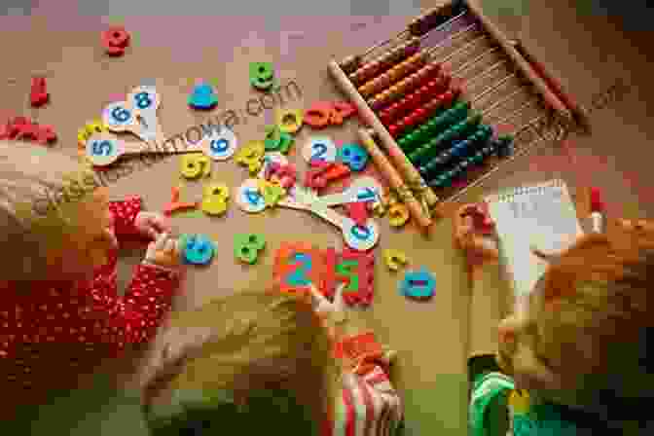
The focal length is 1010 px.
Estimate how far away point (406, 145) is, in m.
1.49
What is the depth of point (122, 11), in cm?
160.6
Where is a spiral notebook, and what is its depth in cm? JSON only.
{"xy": [532, 228], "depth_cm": 143.0}
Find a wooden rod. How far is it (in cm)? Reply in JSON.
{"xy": [381, 134], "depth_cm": 149.3}
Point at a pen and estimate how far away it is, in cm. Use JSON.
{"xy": [597, 211], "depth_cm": 145.4}
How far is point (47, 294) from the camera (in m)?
1.24
